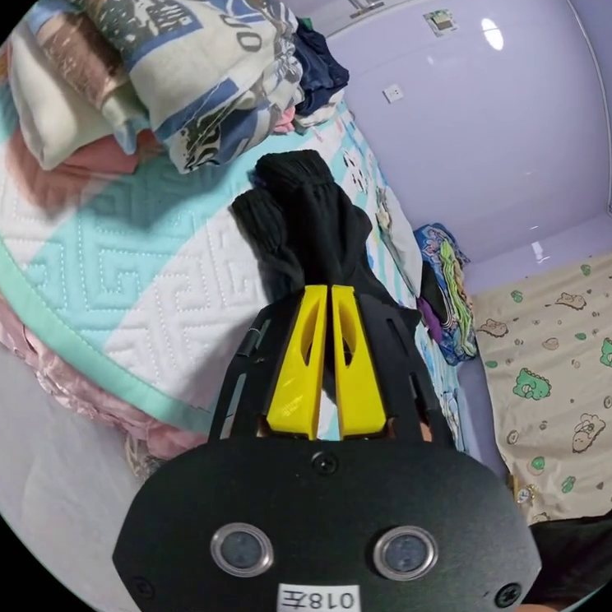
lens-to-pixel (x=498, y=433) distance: 1.02 metres
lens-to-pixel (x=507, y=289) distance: 1.45 metres
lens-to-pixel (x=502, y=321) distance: 1.38 metres
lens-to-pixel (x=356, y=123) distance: 1.28 metres
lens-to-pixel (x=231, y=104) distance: 0.07 metres
